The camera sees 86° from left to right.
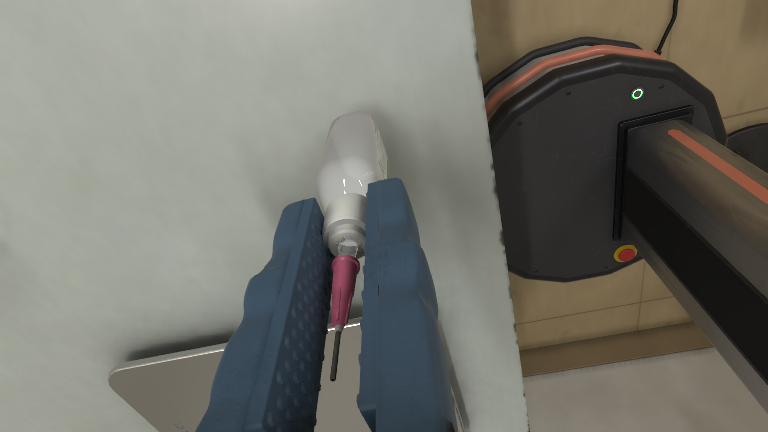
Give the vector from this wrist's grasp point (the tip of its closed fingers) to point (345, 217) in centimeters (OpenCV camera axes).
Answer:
(-0.8, 0.2, -1.4)

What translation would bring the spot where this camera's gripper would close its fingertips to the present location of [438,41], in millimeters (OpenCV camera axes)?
(25, -70, 33)

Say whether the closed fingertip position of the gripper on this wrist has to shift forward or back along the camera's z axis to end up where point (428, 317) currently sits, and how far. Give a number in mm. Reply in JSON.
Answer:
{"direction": "back", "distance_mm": 55}

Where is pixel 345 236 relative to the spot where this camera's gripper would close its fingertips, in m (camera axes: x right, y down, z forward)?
(-0.008, 0.008, -0.015)

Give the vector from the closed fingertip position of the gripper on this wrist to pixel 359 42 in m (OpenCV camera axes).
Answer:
(-0.007, -0.069, 0.034)

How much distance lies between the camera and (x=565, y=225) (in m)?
0.853

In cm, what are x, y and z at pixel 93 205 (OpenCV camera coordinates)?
(-15.1, -0.5, 21.5)

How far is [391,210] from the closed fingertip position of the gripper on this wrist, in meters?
0.023

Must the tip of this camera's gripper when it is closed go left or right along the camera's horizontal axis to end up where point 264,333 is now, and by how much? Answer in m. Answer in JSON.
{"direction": "left", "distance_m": 0.023}

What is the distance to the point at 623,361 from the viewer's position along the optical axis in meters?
1.339

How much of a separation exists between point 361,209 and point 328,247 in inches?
0.62

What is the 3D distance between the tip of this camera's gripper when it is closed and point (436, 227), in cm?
9.3

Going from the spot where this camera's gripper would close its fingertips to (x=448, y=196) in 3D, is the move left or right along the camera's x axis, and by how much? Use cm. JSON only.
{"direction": "right", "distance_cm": 3.6}

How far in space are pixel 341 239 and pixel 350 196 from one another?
0.053 ft

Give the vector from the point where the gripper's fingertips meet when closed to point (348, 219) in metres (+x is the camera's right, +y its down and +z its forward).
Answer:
(-0.008, 0.003, -0.014)

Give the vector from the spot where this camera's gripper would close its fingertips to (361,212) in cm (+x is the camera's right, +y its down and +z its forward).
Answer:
(-0.4, 0.1, -1.1)

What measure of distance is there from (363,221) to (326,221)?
0.012 m

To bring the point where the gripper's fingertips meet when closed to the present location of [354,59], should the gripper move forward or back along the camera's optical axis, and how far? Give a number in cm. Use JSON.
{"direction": "forward", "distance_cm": 3.7}

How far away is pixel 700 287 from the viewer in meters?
0.607

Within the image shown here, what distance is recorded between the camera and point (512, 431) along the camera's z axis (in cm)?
34.4
